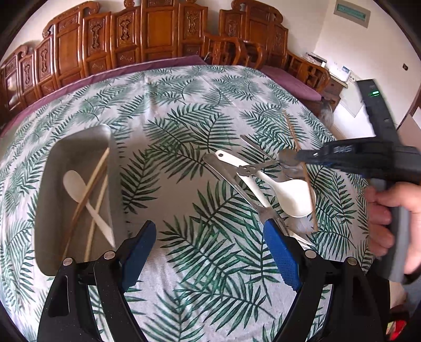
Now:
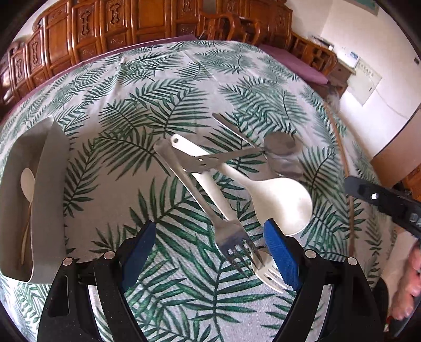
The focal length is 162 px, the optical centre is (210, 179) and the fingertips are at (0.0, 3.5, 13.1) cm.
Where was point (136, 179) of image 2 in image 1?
[194, 183]
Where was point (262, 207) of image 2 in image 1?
[283, 200]
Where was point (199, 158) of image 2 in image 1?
[244, 167]
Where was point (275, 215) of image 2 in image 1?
[291, 205]
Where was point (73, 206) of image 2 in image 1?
[135, 204]
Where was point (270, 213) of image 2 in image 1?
[289, 204]
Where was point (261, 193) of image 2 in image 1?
[282, 191]
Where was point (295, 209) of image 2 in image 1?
[304, 201]
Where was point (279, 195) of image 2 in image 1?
[293, 191]
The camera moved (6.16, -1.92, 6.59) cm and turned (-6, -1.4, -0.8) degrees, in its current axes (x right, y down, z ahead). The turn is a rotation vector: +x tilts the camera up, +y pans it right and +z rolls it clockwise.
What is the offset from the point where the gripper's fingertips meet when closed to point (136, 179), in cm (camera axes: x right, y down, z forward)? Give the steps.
Match in image 1: (194, 183)
Lens distortion: too large to triangulate
Depth ~ 15.9 cm
Right of the camera ~ -7.7 cm
Down from the camera ~ 0.1 cm
Offset = (right, down, depth) - fingertips = (-7.7, 0.1, 15.9) - (0.0, 3.5, 13.1) = (-7.7, -3.4, 2.8) cm
Between the fingers? no
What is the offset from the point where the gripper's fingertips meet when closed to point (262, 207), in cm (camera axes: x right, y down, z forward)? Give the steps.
Match in image 1: (283, 200)
Lens distortion: too large to triangulate
Depth ~ 15.2 cm
Right of the camera ~ 5.1 cm
Down from the camera ~ 2.8 cm
Offset = (right, down, depth) - fingertips = (5.1, 2.8, 15.2) - (0.0, 3.5, 13.1) = (5.1, -0.7, 2.1) cm
Between the fingers? no
